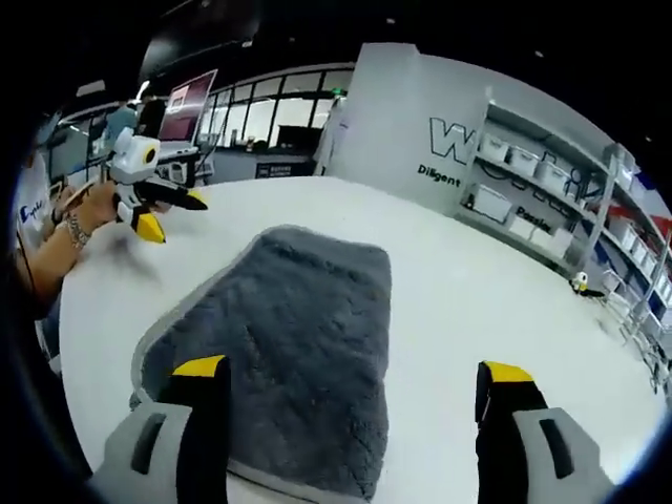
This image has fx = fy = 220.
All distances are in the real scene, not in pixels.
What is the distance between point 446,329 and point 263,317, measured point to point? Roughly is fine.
Around 0.2 m.
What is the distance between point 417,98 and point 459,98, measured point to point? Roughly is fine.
Around 0.5 m.
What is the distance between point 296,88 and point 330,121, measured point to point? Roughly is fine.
Around 2.0 m.
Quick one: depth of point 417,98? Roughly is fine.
Around 2.1 m.
